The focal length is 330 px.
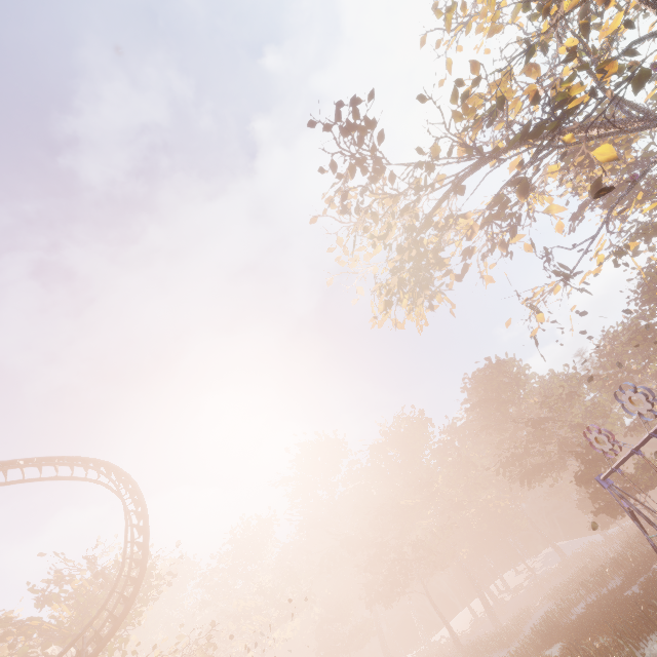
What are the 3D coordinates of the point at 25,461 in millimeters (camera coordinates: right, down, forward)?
(-19767, 8663, 21406)

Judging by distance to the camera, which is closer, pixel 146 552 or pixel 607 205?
pixel 146 552

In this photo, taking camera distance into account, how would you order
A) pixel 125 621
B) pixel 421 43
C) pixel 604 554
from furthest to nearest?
pixel 604 554
pixel 125 621
pixel 421 43

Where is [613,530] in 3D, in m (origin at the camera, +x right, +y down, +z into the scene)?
(56.20, 39.80, 64.81)

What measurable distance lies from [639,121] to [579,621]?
3373 cm

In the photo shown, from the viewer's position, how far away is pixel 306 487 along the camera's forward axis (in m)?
67.6

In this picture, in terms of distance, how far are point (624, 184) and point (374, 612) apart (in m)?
72.6

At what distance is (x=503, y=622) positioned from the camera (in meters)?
56.4

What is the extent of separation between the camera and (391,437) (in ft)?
227

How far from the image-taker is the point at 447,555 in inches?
2111

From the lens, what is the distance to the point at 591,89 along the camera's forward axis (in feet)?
37.1

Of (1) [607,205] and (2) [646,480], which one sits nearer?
(2) [646,480]

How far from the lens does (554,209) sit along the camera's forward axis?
18859mm

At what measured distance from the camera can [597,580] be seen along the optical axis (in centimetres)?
3116

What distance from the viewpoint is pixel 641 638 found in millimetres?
15797

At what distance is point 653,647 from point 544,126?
22381 millimetres

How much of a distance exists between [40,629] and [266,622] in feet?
115

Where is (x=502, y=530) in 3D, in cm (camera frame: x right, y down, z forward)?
(3791, 4394, 7156)

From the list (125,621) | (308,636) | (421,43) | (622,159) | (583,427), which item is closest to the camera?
(421,43)

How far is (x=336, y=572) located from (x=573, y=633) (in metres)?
43.9

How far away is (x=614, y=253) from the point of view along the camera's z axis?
20.0 m

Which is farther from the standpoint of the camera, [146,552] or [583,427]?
[583,427]

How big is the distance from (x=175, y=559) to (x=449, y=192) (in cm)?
3759
